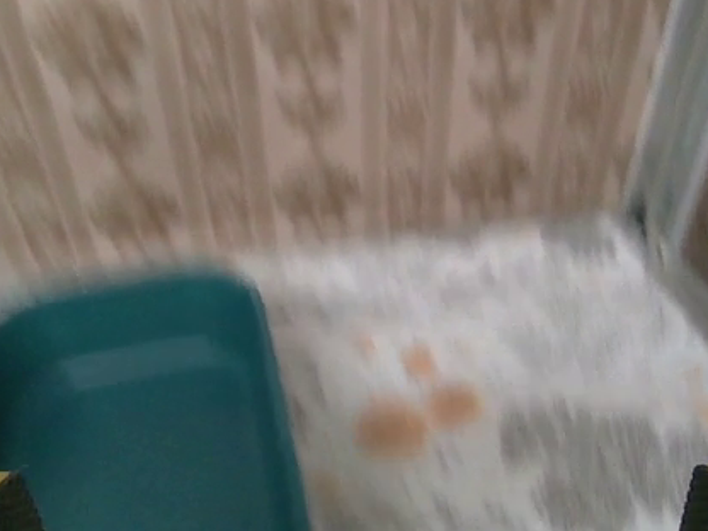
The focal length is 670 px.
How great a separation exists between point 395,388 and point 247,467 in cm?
9.9

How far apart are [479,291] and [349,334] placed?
0.098m

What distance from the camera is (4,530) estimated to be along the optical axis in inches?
3.39

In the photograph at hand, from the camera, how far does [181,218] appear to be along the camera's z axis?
0.515m

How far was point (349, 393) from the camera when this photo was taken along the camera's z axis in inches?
15.67

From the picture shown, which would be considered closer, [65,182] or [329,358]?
[329,358]

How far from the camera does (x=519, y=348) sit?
423 millimetres

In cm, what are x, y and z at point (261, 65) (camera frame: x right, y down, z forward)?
(-6.3, -13.7, 45.0)

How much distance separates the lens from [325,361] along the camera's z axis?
16.46 inches

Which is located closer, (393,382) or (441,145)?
(393,382)

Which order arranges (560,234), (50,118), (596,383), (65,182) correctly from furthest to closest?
(560,234), (65,182), (50,118), (596,383)

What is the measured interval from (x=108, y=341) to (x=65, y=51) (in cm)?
18.9

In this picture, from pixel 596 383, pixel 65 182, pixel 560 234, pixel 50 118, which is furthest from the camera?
pixel 560 234

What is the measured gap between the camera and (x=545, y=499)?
1.119 ft

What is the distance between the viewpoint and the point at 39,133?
0.456m

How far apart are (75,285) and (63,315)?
0.021m

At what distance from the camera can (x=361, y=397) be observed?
0.395 m

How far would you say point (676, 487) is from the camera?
34.4cm

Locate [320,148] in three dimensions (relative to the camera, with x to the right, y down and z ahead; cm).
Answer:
(-2.5, -8.7, 49.7)

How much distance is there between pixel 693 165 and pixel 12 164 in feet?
1.671

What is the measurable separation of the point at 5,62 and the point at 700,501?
0.458m

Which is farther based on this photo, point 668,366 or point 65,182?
point 65,182

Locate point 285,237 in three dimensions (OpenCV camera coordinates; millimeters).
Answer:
(-56, -23, 540)
